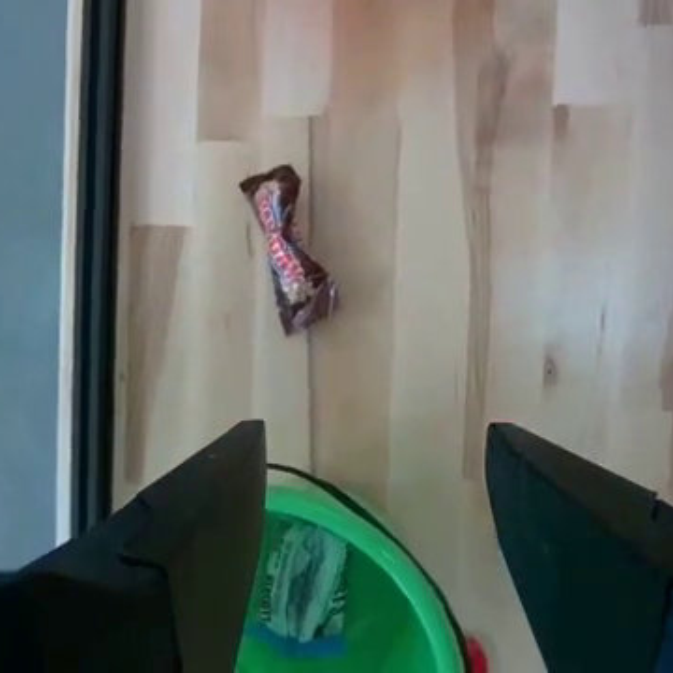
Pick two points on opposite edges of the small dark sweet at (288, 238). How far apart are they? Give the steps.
Physical size ≈ 9.4 cm
Endpoints: (268, 171), (314, 322)
Size in the image = √((314 − 268)² + (322 − 171)²) = 158 px
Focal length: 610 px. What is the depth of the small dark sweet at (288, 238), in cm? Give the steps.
Depth = focal length × physical size ÷ size in the image = 610 × 9.4 ÷ 158 = 36.3 cm
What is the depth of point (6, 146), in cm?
134.0
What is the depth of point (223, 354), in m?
0.388
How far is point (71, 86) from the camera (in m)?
0.398
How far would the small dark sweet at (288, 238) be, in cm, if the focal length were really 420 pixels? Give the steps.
Depth = focal length × physical size ÷ size in the image = 420 × 9.4 ÷ 158 = 25.0 cm
